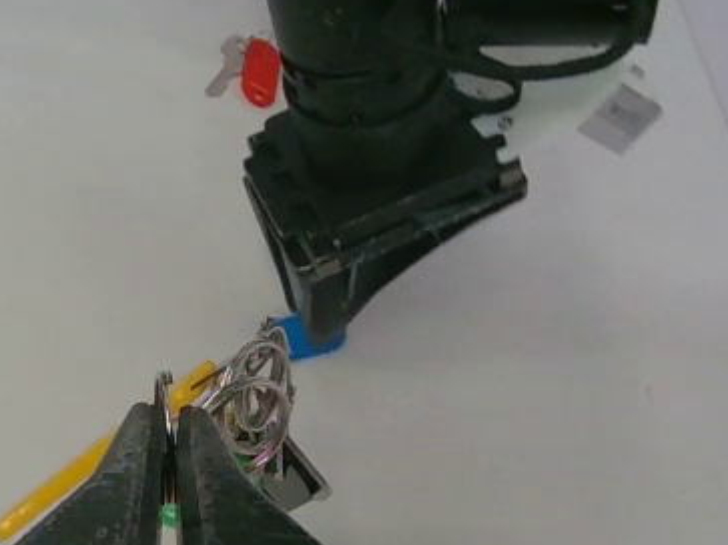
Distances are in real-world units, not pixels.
[INFO] pixel (552,415) distance from pixel (712,53): 0.411 m
[INFO] direct distance pixel (289,7)–pixel (189,319): 0.170 m
[INFO] pixel (353,93) depth estimate: 0.303 m
[INFO] deeper of pixel (552,415) and pixel (684,313): pixel (684,313)
[INFO] camera range to pixel (289,7): 0.278 m
